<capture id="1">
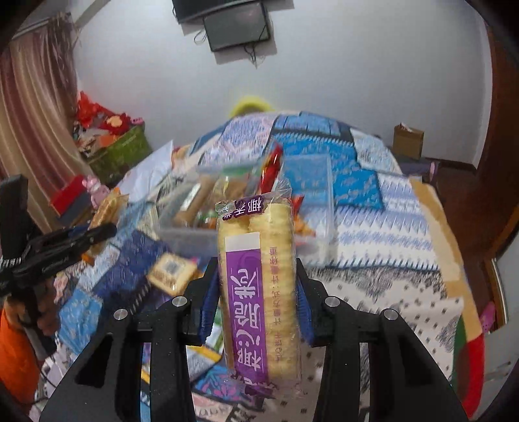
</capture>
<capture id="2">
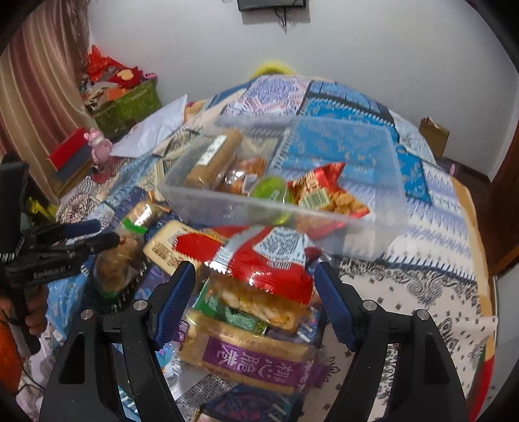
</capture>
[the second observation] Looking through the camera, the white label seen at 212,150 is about 23 cm away.
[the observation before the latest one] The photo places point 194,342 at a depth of 6 cm.
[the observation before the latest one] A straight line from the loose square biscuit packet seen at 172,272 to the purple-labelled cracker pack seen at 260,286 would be 19 cm long.
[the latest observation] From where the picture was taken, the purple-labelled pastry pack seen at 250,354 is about 11 cm away.
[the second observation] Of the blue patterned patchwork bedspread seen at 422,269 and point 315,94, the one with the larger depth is point 315,94.
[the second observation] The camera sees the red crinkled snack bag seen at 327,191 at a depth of 20 cm.
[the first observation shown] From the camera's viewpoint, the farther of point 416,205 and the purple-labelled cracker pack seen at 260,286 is point 416,205.
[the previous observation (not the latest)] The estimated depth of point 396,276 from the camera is 19 cm.
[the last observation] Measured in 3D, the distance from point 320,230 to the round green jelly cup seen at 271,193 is 7 cm.
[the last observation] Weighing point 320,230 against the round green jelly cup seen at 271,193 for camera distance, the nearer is point 320,230.
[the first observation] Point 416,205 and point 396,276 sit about 18 cm from each other.
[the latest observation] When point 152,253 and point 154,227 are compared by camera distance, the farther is point 154,227.
